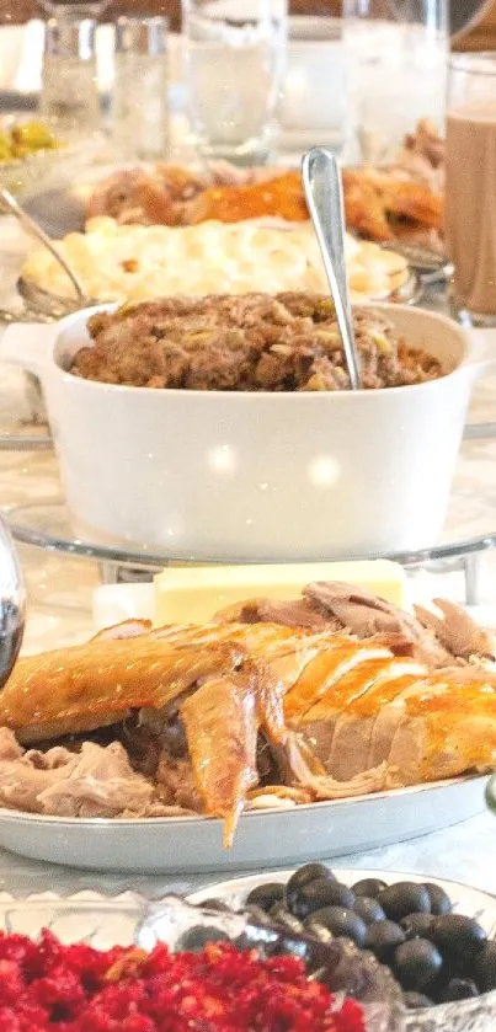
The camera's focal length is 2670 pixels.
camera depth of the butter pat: 1.33 metres
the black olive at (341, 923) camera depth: 1.05 metres
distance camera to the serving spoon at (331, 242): 1.50 metres
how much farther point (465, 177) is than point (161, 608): 0.65 metres
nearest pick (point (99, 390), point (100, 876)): Point (100, 876)
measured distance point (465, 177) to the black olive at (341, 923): 1.02 metres
